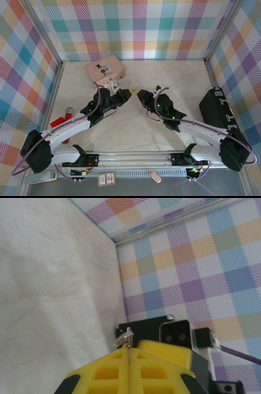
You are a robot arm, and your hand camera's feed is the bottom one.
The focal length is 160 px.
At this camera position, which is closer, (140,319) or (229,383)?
(229,383)

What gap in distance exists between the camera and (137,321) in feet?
1.814

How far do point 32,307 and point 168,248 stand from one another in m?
0.629

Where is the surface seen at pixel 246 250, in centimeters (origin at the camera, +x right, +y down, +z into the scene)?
(46.5, -18.1, 62.3)

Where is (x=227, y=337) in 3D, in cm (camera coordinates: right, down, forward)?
(38.1, 15.8, 60.7)

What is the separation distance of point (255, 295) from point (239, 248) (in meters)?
0.196

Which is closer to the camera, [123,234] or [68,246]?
[68,246]

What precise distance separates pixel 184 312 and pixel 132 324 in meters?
0.259

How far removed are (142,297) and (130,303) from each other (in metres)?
0.068

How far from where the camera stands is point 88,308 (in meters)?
0.474

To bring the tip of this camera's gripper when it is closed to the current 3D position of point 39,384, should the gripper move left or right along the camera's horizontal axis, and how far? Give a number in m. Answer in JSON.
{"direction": "left", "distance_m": 0.162}

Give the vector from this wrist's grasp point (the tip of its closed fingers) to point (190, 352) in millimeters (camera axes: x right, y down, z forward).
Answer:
(43, 5, 19)

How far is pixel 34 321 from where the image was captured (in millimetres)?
308

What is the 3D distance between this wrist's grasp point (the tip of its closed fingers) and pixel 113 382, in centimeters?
3.5

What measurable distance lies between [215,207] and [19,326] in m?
0.813

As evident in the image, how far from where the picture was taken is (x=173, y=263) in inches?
28.82

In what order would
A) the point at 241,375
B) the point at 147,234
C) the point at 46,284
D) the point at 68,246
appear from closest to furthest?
1. the point at 46,284
2. the point at 68,246
3. the point at 241,375
4. the point at 147,234

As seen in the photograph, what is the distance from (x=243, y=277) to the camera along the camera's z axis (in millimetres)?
614

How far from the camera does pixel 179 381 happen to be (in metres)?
0.058

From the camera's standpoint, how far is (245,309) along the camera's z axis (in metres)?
0.596

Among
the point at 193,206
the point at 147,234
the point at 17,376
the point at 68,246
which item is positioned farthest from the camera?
the point at 147,234

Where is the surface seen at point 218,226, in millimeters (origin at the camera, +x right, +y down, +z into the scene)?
(383, -299, 676)

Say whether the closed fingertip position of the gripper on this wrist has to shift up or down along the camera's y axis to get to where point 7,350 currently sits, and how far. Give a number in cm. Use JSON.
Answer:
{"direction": "down", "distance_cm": 5.2}

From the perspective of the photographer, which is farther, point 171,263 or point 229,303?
point 171,263

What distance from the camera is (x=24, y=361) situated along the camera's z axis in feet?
0.898

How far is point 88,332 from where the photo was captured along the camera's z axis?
451 mm

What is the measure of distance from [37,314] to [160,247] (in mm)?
624
